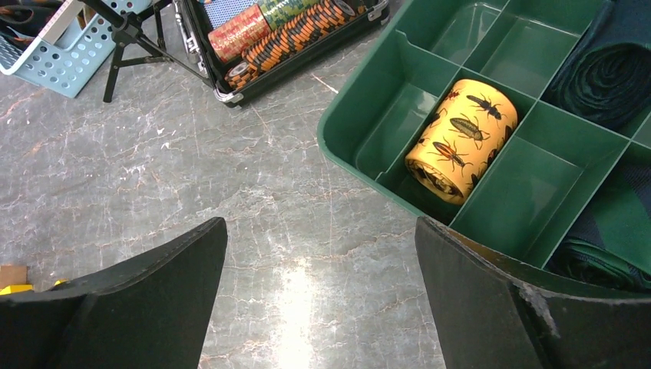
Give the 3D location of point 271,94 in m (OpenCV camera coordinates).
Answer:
(-0.061, -0.105, 0.384)

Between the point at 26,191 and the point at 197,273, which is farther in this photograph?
the point at 26,191

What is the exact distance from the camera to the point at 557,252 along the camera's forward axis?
0.22m

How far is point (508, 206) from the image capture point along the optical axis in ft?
0.92

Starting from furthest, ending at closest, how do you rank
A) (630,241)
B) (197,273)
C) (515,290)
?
(630,241)
(197,273)
(515,290)

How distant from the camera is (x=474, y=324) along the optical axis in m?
0.09

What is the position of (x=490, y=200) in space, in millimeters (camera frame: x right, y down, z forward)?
(143, 13, 285)

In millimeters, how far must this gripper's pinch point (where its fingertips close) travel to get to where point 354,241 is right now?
171

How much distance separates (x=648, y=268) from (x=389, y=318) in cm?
17.6

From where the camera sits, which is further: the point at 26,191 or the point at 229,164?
the point at 26,191

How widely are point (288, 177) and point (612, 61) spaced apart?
279 millimetres

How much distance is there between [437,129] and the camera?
0.24m

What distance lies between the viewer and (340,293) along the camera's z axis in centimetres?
30.6

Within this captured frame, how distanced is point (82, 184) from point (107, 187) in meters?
0.05

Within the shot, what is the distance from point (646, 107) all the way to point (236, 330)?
0.38m

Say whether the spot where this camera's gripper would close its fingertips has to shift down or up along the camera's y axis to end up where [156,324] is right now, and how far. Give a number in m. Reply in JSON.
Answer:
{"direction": "down", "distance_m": 0.020}

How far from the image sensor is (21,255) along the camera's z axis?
0.45m

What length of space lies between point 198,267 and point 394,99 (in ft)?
0.88

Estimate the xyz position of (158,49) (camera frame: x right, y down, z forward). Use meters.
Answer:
(-0.212, -0.174, 0.422)

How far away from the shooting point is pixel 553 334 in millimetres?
61

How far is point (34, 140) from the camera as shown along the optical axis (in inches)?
19.57

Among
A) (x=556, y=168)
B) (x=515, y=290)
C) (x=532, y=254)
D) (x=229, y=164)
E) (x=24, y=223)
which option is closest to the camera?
(x=515, y=290)

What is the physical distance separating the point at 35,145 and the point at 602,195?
0.68 meters

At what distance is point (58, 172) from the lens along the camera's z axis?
1.520ft

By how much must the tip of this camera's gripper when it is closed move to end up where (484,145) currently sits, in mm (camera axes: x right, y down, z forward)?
(113, -44, 79)

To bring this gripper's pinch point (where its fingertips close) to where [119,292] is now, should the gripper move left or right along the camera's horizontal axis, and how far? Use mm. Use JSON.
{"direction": "left", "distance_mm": 43}

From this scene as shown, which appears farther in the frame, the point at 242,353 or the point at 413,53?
the point at 242,353
